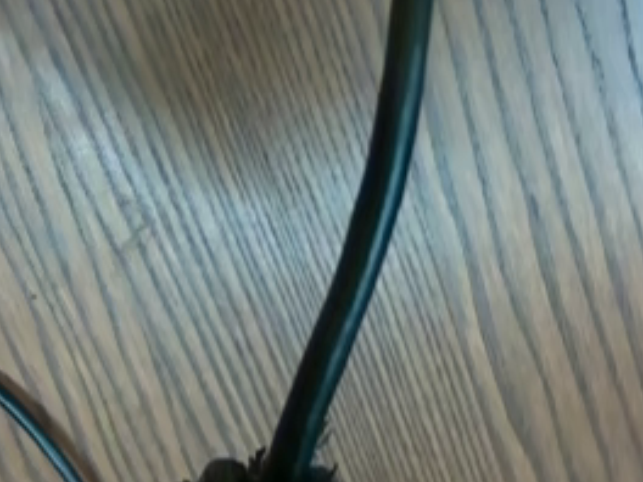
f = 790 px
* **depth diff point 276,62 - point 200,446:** -3.7 cm
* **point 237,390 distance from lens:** 24.9 cm
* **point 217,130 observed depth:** 22.2 cm
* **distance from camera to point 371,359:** 24.9 cm
